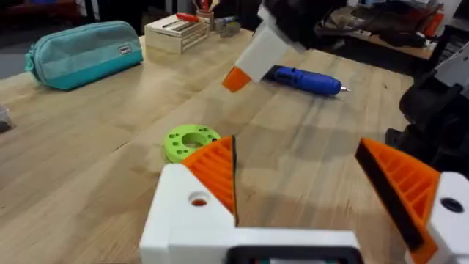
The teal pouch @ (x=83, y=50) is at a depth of 0.516 m.
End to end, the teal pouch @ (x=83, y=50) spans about 0.225 m.
